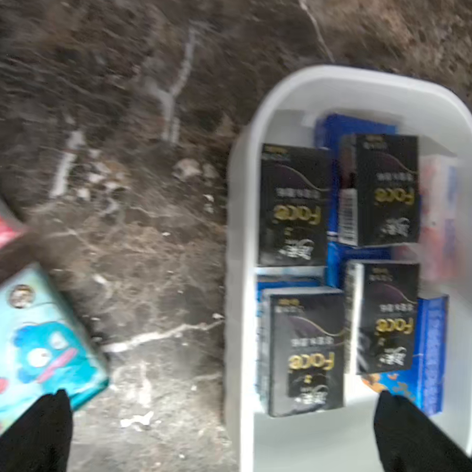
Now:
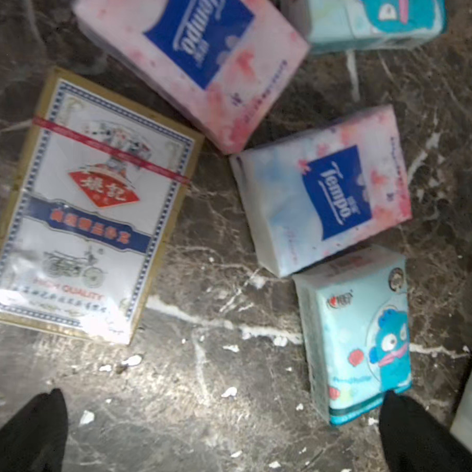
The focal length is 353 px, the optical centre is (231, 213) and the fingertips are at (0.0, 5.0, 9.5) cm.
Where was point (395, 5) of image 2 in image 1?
out of view
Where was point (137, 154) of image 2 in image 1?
out of view
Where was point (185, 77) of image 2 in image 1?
out of view
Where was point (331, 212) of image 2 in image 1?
out of view
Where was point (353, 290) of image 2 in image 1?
out of view
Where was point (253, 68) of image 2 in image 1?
out of view
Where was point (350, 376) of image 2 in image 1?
[2, 404]
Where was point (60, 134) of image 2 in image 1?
out of view
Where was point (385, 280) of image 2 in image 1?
[5, 302]
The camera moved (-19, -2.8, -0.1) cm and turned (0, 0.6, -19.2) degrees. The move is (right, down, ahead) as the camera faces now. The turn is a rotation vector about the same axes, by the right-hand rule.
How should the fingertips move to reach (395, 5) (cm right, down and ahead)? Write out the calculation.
In image 1: out of view, so can't triangulate
Depth: about 15.0 cm
Right of the camera: about 7.0 cm
Down from the camera: about -8.3 cm
From the fingertips = (right, down, depth) - fingertips = (7.0, -8.3, 15.0) - (0.0, 5.0, 9.5) = (7.0, -13.3, 5.5) cm
Between the fingers? no
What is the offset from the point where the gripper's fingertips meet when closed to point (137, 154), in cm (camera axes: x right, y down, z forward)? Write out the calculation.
In image 1: out of view, so can't triangulate
Depth: about 13.4 cm
Right of the camera = (x - centre x) * depth / focal length = (137 - 231) * 13.4 / 353 = -3.6 cm
Down from the camera = (y - centre y) * depth / focal length = (154 - 213) * 13.4 / 353 = -2.2 cm
From the fingertips = (right, down, depth) - fingertips = (-3.6, -2.2, 13.4) - (0.0, 5.0, 9.5) = (-3.6, -7.2, 3.9) cm
Between the fingers? no
